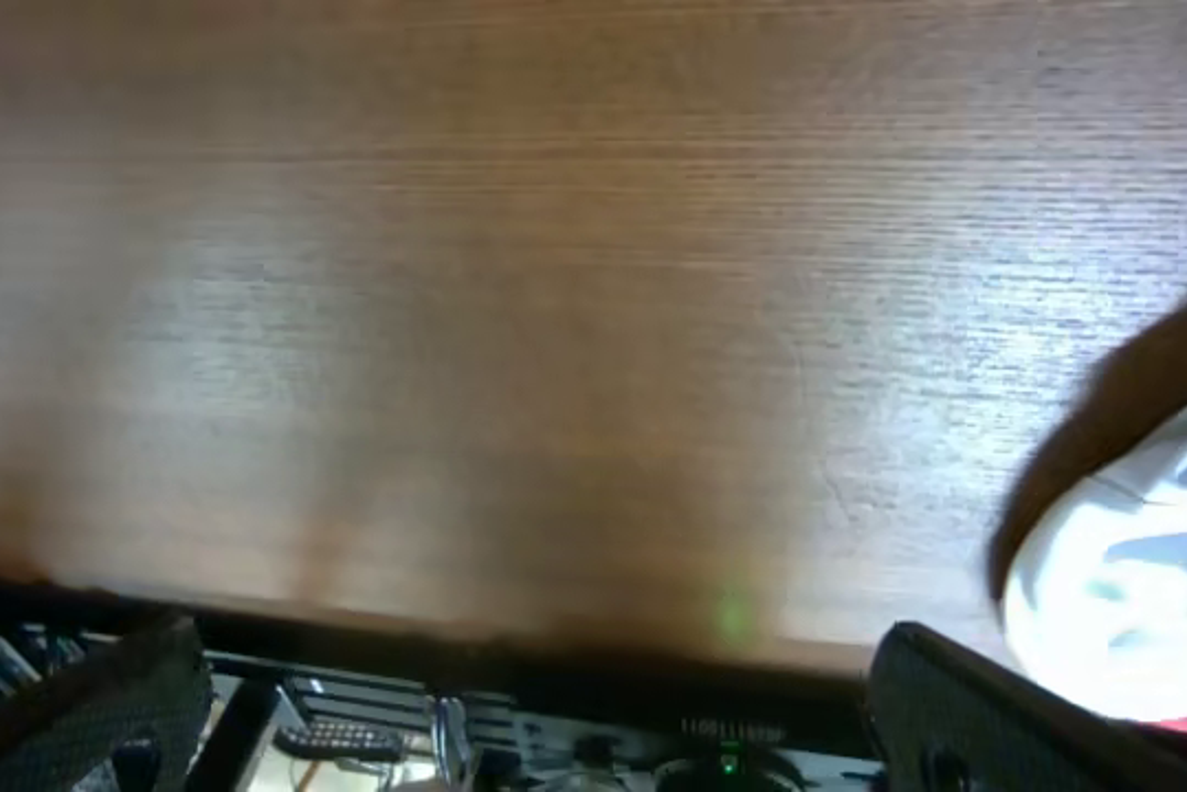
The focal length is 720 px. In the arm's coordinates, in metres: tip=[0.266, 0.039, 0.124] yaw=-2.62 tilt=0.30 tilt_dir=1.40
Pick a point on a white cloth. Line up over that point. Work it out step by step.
White cloth: pixel (1128, 575)
Going straight down, the gripper lands at: (635, 226)
Offset right in the image ≈ 0.156 m
Offset up in the image ≈ -0.086 m
Image right, in the arm's axes = (cos(yaw), sin(yaw)) = (cos(-2.62), sin(-2.62)) = (-0.867, -0.498)
Image up, in the arm's axes = (-sin(yaw), cos(yaw)) = (0.498, -0.867)
Move = offset right · image right + offset up · image up = 0.156 · (-0.867, -0.498) + (-0.086) · (0.498, -0.867) = (-0.178, -0.003) m
Goal = tip + move = (0.266, 0.039) + (-0.178, -0.003) = (0.088, 0.036) m
Distance to move = √((-0.178)² + (-0.003)²) = 0.178 m
Lined up before the move (within 0.02 m)? 0.178 ≥ 0.02, so no
